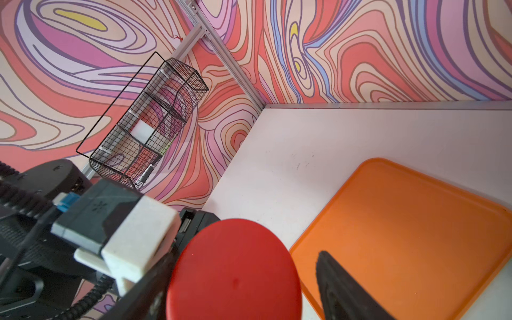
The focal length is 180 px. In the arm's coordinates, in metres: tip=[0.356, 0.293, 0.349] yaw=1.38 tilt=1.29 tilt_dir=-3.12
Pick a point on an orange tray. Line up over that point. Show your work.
Orange tray: pixel (418, 238)
Spot straight below the gripper: (248, 261)
Gap right in the picture ≈ 0.122 m
Gap up in the picture ≈ 0.093 m
Picture right, in the arm's axes = (cos(yaw), sin(yaw)) = (cos(1.38), sin(1.38)) = (0.190, 0.982)
Picture up, in the arm's axes = (-sin(yaw), cos(yaw)) = (-0.982, 0.190)
Move = gap right * picture right + gap up * picture up = 0.122 * (0.190, 0.982) + 0.093 * (-0.982, 0.190) = (-0.068, 0.137) m
Target = tip + move = (0.356, 0.293) + (-0.068, 0.137) = (0.288, 0.430) m
Distance to move = sqrt((-0.068)^2 + 0.137^2) = 0.153 m
Lined up to begin with (within 0.02 m)? 0.153 >= 0.02, so no
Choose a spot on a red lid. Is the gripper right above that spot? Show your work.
Red lid: pixel (235, 278)
Spot straight below the gripper: (248, 261)
Gap right in the picture ≈ 0.003 m
Gap up in the picture ≈ -0.011 m
Picture right, in the arm's axes = (cos(yaw), sin(yaw)) = (cos(1.38), sin(1.38)) = (0.190, 0.982)
Picture up, in the arm's axes = (-sin(yaw), cos(yaw)) = (-0.982, 0.190)
Move = gap right * picture right + gap up * picture up = 0.003 * (0.190, 0.982) + (-0.011) * (-0.982, 0.190) = (0.011, 0.001) m
Target = tip + move = (0.356, 0.293) + (0.011, 0.001) = (0.367, 0.294) m
Distance to move = sqrt(0.011^2 + 0.001^2) = 0.011 m
Lined up (within 0.02 m)? 0.011 < 0.02, so yes
